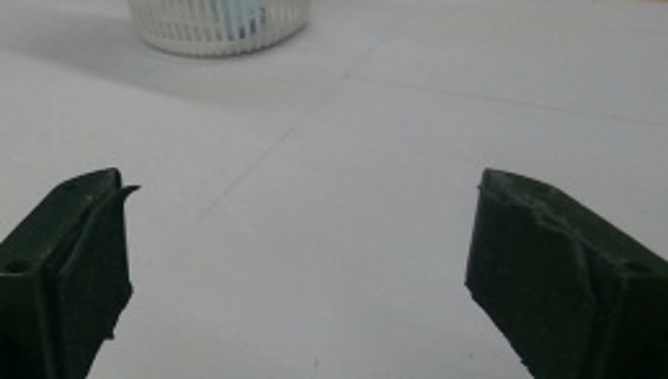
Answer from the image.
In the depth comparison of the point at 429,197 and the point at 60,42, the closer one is the point at 429,197.
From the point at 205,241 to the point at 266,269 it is 0.03 m.
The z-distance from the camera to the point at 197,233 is 0.22 m.
